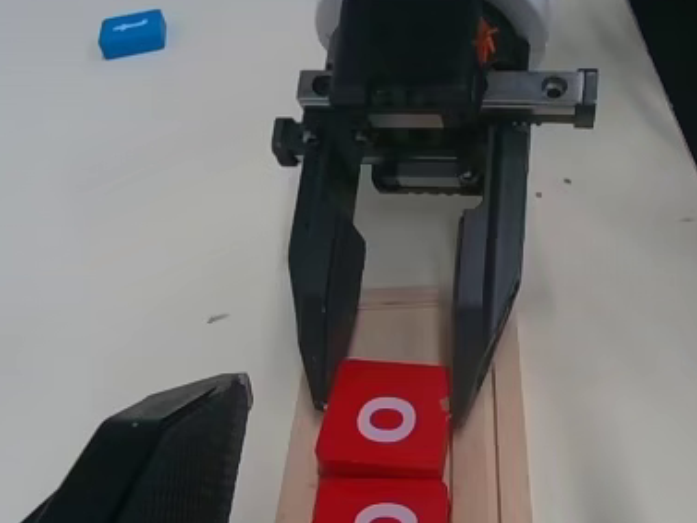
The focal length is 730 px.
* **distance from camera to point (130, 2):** 45.4 centimeters.
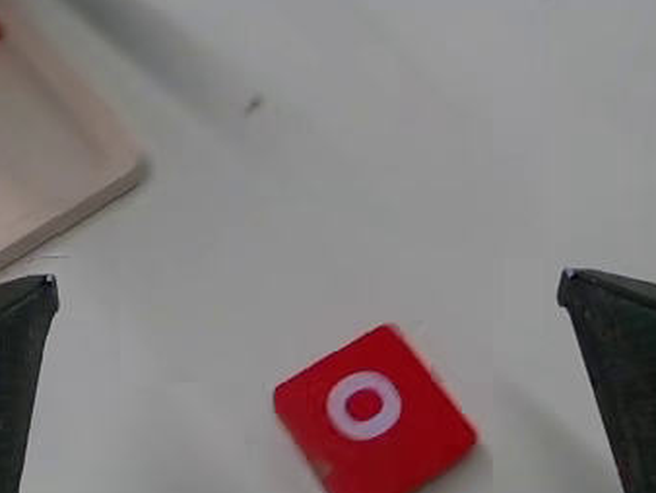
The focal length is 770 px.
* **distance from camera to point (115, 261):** 18.6 centimeters.
